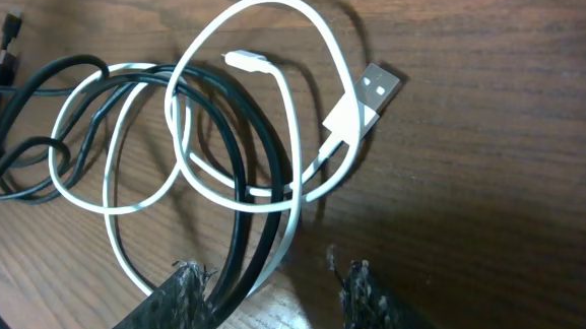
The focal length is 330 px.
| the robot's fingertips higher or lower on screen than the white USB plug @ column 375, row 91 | lower |
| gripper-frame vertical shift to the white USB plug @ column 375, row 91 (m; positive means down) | -0.05 |
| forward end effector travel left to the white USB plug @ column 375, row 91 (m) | 0.04 |
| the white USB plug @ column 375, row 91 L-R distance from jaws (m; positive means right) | 0.04 |
